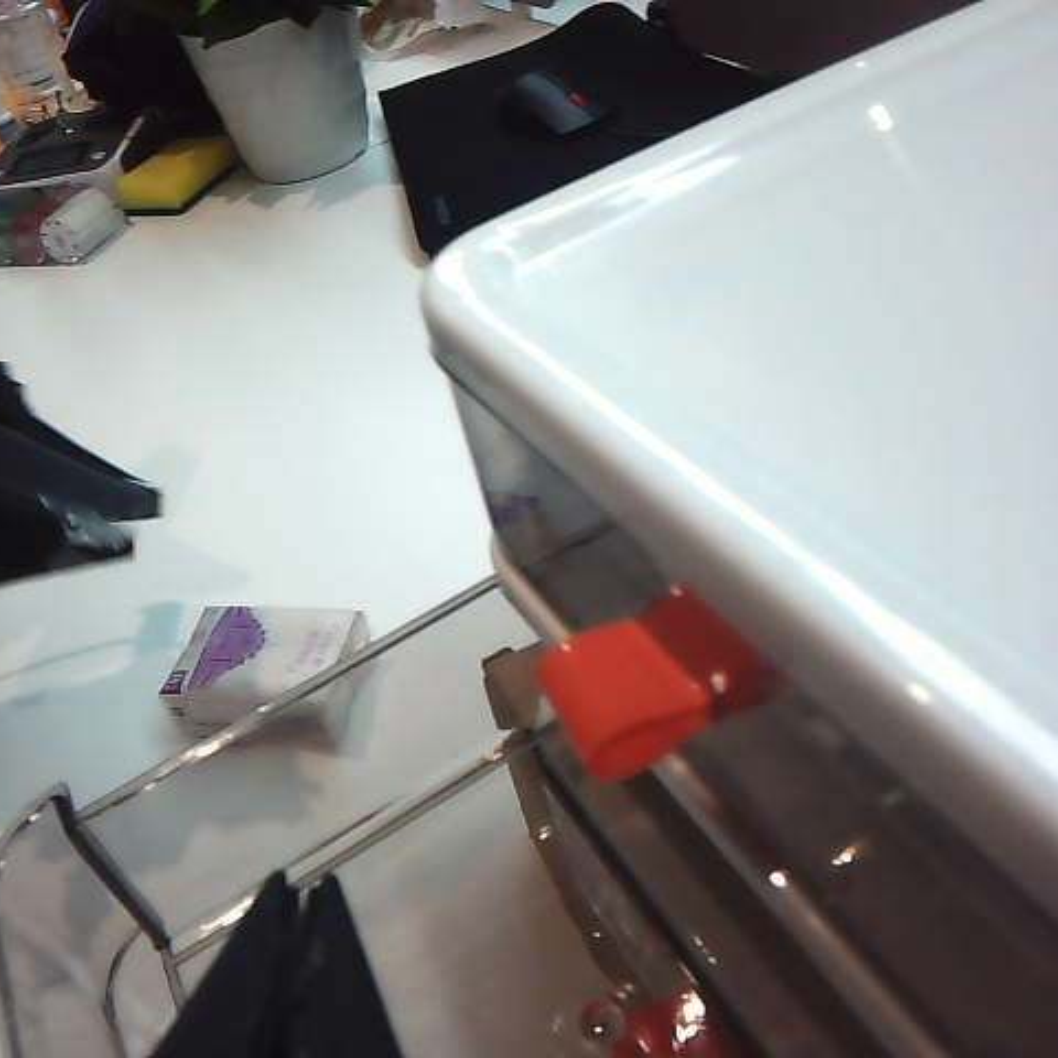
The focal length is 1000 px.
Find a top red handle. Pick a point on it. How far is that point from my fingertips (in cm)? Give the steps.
Where the fingertips would meet: pixel (306, 915), depth ≈ 9.6 cm
Top red handle: pixel (631, 686), depth ≈ 11.6 cm
Forward = object depth - fingertip depth = 11.6 - 9.6 = 2.0 cm
Right of the fingertips ≈ 3.6 cm
Down from the fingertips ≈ -1.9 cm
Straight-line distance = √(forward² + right² + down²) = √(2.0² + 3.6² + (-1.9)²) = 4.5 cm
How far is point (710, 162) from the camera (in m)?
0.147
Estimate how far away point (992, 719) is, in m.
0.073
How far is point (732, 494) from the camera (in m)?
0.097
